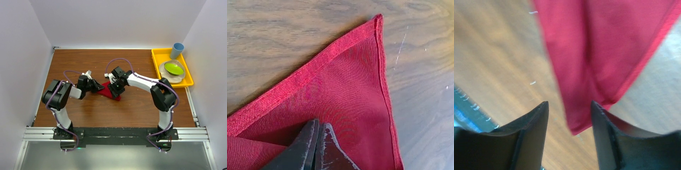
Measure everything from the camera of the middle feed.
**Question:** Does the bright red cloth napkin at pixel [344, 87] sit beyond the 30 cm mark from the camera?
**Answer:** No

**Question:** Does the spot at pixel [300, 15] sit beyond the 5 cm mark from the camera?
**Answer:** Yes

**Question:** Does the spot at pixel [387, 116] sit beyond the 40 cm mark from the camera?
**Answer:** No

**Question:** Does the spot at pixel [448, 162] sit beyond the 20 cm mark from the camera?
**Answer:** Yes

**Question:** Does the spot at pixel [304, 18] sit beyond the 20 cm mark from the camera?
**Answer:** No

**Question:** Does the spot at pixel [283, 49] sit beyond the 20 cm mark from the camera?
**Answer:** No

